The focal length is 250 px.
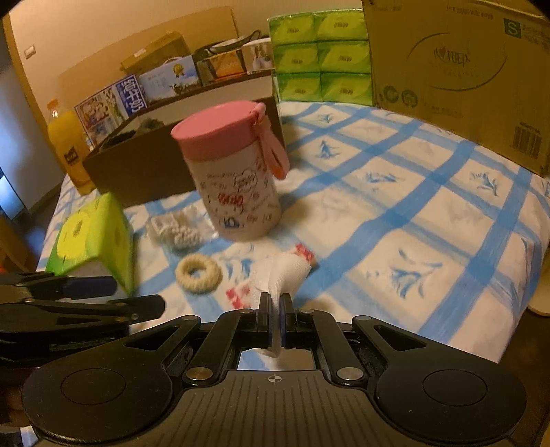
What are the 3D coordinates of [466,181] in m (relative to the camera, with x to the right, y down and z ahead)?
(0.270, -0.080, 0.280)

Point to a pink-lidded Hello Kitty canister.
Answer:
(233, 172)

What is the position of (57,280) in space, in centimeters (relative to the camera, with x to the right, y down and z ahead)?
(-17.7, 3.5, 15.3)

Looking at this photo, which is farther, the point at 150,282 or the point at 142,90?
the point at 142,90

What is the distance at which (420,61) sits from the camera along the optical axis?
33.4cm

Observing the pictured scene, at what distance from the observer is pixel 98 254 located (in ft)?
0.705

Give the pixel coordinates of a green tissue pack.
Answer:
(93, 243)

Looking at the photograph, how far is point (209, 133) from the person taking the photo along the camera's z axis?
201 millimetres

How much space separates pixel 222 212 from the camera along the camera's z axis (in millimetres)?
266

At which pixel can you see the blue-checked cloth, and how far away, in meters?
[413,213], 0.265 meters

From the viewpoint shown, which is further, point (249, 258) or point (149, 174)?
point (149, 174)

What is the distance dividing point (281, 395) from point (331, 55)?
25.58 inches

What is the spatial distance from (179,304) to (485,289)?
0.996 ft

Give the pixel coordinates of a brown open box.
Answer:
(144,168)

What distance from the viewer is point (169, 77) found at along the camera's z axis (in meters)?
0.791

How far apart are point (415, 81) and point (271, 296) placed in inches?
19.62

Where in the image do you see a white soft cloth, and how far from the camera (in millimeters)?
(280, 275), 150 millimeters

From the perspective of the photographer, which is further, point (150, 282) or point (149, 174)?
point (149, 174)

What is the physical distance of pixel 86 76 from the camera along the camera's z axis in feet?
3.542

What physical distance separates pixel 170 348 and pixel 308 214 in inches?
9.84

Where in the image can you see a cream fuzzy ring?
(198, 274)

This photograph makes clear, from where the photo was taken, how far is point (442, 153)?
332 mm

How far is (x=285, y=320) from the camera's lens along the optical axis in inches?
4.08
